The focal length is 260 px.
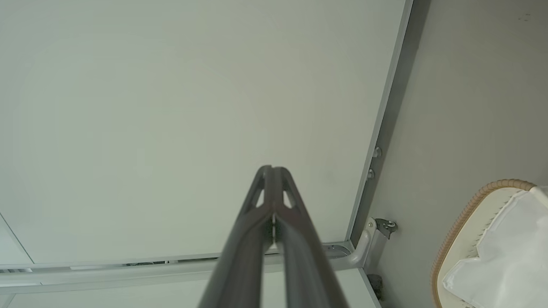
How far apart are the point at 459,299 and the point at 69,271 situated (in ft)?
3.905

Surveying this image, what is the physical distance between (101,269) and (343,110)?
1.029 m

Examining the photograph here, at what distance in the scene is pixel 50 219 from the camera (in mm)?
829

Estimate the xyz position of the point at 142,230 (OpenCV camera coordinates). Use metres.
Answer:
(-0.469, 0.274, 0.901)

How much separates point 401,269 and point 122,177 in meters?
0.930

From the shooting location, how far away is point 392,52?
2.324 feet

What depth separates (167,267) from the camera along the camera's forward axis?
0.918 m

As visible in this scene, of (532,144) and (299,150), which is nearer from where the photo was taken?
(532,144)

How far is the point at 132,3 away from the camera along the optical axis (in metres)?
0.586

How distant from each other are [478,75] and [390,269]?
0.651 metres

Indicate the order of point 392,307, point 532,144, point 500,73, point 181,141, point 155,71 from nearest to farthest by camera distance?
point 532,144 < point 500,73 < point 155,71 < point 181,141 < point 392,307

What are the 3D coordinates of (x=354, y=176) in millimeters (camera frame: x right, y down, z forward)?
(281, 78, 909)

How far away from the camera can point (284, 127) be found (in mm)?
787

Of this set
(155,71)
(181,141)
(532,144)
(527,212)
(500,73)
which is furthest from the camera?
(181,141)

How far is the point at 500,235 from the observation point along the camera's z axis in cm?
40.7

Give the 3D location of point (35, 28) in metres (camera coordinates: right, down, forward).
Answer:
(-0.530, -0.282, 0.560)

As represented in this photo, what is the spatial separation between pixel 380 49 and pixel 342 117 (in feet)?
0.659

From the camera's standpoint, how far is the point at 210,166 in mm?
815

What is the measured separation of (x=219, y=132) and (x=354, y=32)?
44.2 cm

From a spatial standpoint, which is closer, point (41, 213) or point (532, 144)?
point (532, 144)

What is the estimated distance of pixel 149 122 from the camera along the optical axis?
2.356 ft

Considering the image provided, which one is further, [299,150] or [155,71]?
[299,150]

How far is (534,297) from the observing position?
381 millimetres
